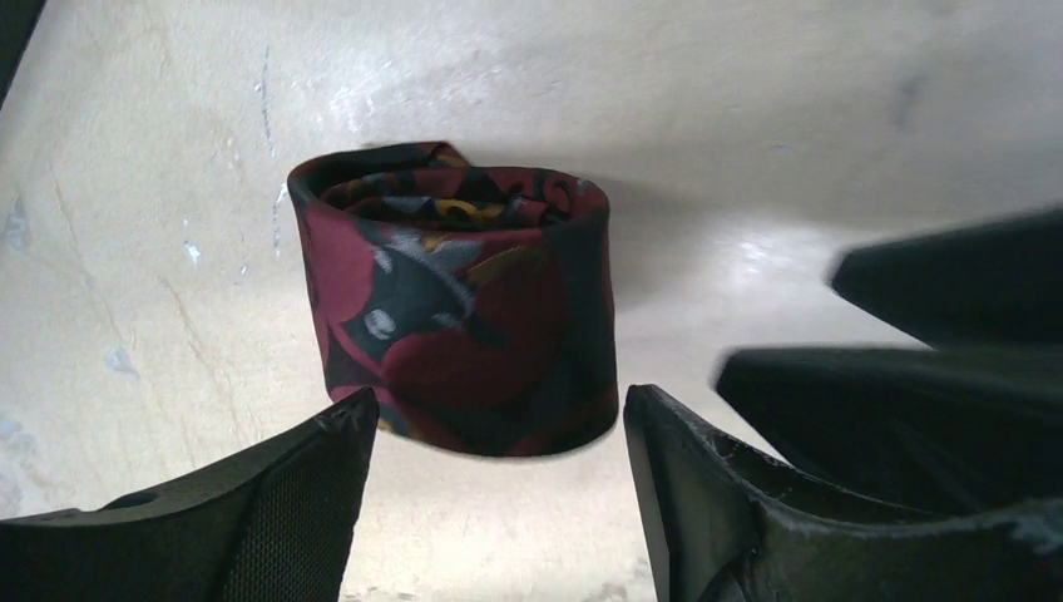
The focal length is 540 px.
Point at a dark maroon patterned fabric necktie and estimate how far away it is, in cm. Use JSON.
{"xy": [455, 250], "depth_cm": 12.0}
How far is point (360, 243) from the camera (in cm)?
12.8
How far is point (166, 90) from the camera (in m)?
0.191
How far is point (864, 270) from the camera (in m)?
0.139
